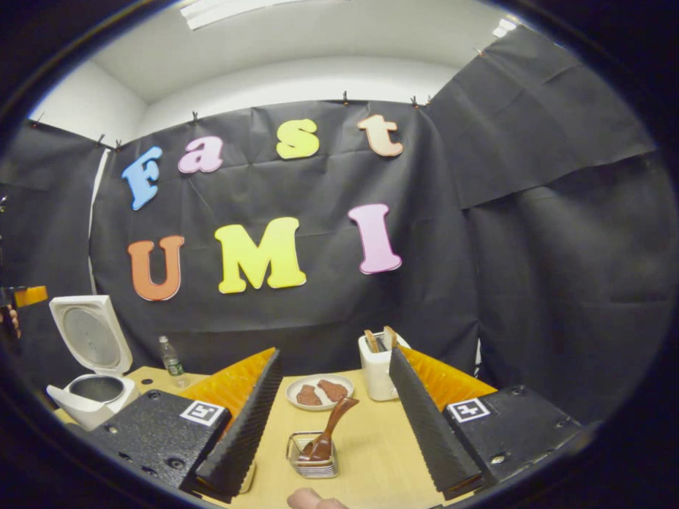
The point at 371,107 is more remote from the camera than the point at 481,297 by 18.9 cm.
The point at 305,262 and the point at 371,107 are 104.6 cm apart.
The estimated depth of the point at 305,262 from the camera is 89.1 cm.
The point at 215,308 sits 81.4 cm from the camera.
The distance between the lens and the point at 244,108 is 95.0 cm.
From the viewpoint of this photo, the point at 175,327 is 74.2 cm away.
